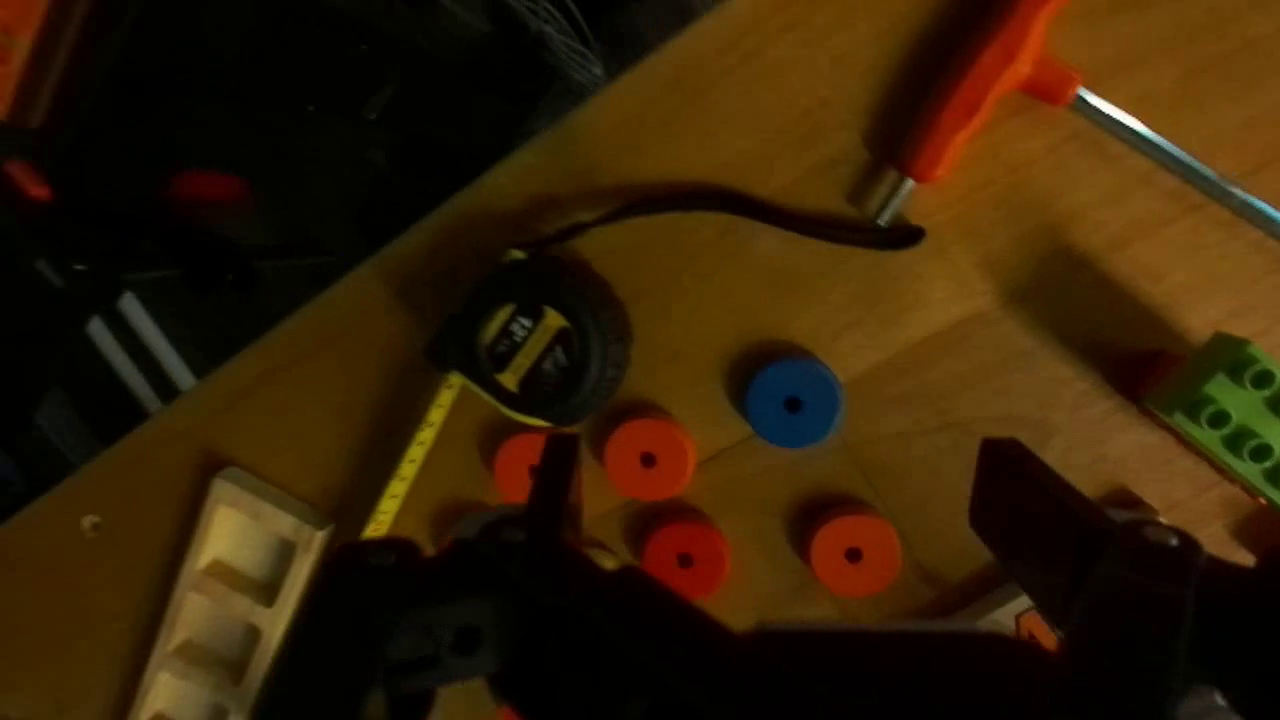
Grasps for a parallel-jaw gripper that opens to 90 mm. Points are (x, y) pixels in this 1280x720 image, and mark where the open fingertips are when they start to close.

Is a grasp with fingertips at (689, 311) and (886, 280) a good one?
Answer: No

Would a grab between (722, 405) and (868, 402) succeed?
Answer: Yes

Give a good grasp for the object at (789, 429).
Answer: [[719, 412], [872, 385]]

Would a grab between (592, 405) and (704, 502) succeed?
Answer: No

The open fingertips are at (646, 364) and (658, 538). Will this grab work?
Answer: No

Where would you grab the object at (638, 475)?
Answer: [[582, 446], [721, 461]]

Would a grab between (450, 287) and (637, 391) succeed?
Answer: Yes

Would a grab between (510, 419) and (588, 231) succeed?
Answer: Yes

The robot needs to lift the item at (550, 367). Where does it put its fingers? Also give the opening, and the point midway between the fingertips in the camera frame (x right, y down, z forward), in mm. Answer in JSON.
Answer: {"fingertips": [[485, 240], [611, 424]], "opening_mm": 90, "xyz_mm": [-38, -12, 296]}

